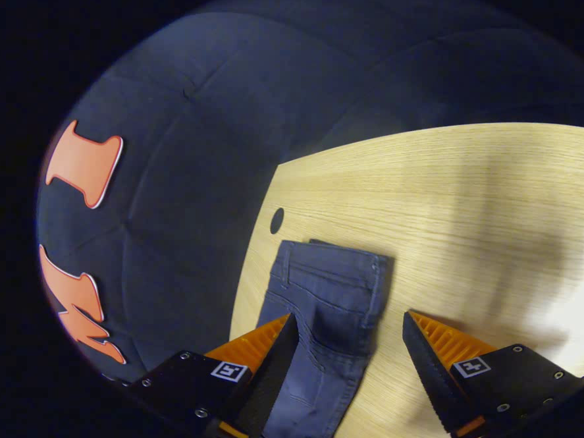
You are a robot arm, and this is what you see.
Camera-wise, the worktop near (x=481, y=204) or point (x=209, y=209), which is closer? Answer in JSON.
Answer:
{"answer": "worktop near (x=481, y=204)"}
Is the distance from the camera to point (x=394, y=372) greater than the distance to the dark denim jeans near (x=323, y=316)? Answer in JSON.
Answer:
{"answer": false}
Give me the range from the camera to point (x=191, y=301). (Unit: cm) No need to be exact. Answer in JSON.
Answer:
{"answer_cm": 46}
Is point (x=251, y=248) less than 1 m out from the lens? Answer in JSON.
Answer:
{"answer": true}
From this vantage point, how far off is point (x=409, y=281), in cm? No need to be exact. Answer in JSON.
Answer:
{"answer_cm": 14}
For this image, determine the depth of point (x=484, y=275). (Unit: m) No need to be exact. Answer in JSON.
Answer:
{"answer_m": 0.09}
